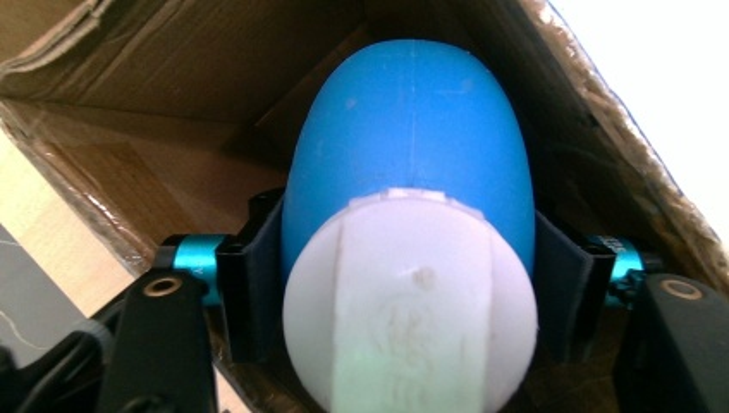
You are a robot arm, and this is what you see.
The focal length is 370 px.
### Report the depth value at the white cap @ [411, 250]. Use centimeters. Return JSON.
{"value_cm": 6.0}

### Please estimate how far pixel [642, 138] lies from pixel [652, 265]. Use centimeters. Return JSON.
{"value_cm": 2.6}

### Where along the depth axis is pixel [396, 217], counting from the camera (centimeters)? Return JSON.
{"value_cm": 6.4}

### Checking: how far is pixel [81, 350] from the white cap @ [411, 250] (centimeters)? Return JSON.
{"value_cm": 5.8}

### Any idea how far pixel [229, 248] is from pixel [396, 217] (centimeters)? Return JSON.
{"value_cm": 3.5}

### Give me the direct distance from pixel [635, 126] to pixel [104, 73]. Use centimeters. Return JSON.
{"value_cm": 11.7}

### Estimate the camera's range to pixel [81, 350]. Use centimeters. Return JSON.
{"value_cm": 6.3}

